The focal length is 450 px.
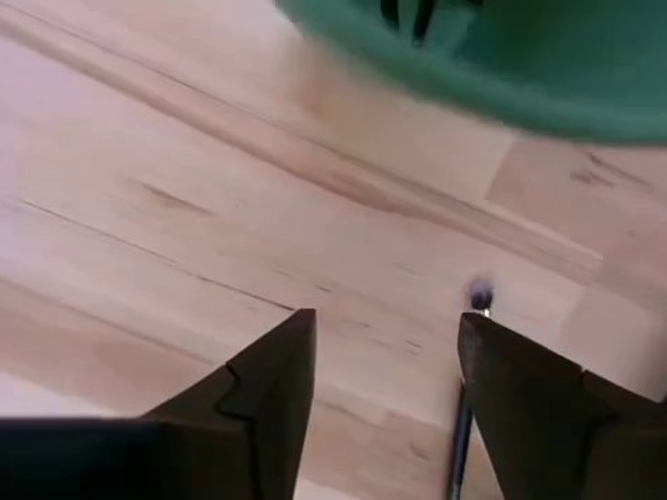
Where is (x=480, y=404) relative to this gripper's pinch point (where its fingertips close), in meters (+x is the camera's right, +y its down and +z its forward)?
(0.016, 0.013, -0.017)

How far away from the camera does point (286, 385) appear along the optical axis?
0.078 meters

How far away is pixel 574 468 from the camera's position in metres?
0.060

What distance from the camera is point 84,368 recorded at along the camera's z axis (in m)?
0.171

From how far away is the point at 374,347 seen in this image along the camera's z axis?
0.169 meters

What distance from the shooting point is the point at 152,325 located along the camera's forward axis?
0.547 feet

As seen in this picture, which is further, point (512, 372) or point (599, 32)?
point (599, 32)

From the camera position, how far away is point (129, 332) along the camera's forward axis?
167 millimetres

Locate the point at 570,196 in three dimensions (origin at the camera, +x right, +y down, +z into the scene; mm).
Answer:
(83, -19, 156)

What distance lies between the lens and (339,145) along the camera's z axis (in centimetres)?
15.1

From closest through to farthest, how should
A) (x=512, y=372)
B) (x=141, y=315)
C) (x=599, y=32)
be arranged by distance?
1. (x=512, y=372)
2. (x=599, y=32)
3. (x=141, y=315)

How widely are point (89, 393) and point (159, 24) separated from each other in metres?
0.134

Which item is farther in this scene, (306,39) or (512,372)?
(306,39)

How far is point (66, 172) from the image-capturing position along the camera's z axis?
0.153 meters

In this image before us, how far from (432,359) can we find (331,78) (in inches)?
4.20

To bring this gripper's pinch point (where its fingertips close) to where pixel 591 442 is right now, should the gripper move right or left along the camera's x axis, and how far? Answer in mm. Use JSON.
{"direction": "right", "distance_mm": 19}

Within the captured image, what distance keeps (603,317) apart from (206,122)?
0.159 meters

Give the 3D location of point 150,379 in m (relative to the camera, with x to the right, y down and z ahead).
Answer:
(-0.069, 0.049, 0.172)

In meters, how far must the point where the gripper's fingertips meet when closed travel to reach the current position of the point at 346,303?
0.057

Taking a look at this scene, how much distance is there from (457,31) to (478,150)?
0.125 feet

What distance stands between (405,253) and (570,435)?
10.3 centimetres

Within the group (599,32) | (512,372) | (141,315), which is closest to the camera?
(512,372)

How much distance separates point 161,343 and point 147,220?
4.6 cm

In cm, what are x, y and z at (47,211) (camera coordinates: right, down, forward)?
(-9.7, -1.3, 15.6)

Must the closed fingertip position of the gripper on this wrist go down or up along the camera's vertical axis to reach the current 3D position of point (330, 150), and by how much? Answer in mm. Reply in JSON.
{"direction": "up", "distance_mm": 52}

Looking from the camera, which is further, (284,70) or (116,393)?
(116,393)

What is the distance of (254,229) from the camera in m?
0.158
